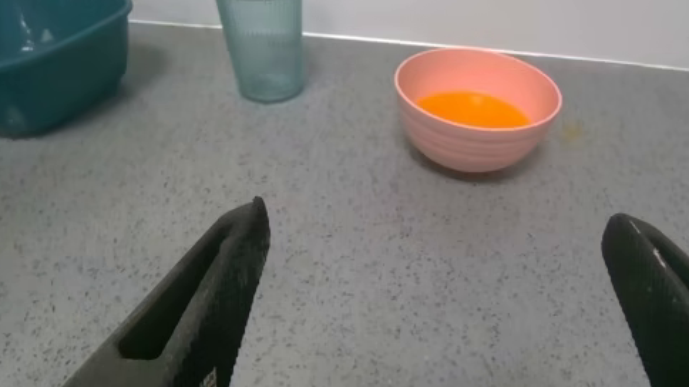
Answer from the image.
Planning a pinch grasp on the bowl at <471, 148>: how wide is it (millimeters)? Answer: 136
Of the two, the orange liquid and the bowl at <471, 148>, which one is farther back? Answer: orange liquid
